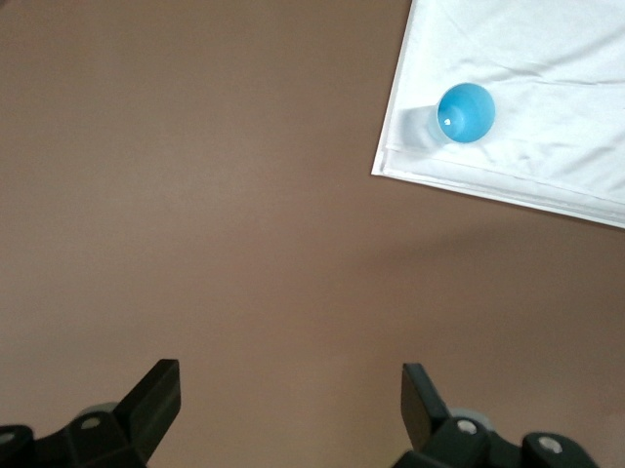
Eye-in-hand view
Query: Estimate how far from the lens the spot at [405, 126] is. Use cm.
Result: It's roughly 56.3 cm from the lens.
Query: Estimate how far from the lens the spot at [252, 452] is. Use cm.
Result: It's roughly 65.9 cm from the lens.
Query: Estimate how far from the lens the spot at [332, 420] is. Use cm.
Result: It's roughly 64.4 cm from the lens.
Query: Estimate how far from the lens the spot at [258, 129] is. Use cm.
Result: It's roughly 57.5 cm from the lens.
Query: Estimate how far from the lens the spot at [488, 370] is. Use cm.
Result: It's roughly 62.0 cm from the lens.
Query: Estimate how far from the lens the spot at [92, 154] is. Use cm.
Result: It's roughly 59.0 cm from the lens.
